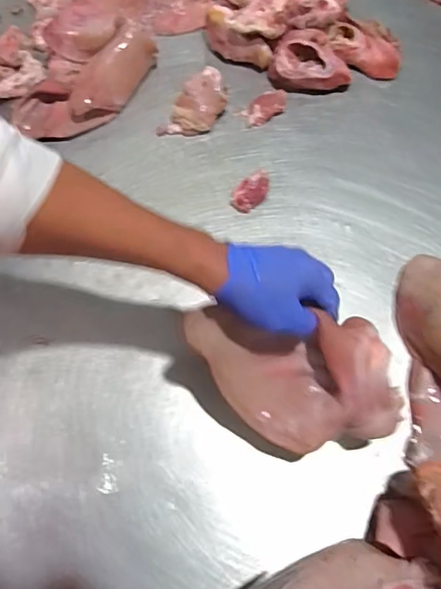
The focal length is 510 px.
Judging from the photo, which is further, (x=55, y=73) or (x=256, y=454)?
(x=55, y=73)

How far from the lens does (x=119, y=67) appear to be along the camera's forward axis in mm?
701

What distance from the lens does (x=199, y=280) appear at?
1.424ft

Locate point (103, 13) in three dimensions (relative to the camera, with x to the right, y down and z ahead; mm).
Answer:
(-181, -431, 728)

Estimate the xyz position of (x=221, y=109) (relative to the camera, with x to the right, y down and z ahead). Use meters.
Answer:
(0.001, -0.263, 0.701)

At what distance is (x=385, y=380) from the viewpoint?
0.51 m

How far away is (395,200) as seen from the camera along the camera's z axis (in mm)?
689

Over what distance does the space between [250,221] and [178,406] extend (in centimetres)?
25.2

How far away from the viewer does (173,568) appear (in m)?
0.54

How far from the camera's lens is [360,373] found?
1.676 ft

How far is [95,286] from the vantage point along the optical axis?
63.6cm

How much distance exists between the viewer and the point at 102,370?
1.963 feet

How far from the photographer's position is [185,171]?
0.70 metres

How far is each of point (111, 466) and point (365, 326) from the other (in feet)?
1.00

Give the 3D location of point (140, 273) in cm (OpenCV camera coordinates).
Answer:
(-10.0, -2.8, 63.3)

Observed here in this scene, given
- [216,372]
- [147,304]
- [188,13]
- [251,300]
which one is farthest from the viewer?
[188,13]

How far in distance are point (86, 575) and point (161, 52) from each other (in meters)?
0.69

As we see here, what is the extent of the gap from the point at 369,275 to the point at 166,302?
0.26 meters

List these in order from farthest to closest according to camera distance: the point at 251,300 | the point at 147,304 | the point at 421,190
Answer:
the point at 421,190 → the point at 147,304 → the point at 251,300

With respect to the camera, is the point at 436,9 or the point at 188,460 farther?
the point at 436,9

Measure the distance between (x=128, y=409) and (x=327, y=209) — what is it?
35.6 centimetres

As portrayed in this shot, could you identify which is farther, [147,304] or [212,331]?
[147,304]

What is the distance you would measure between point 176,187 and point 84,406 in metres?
0.30
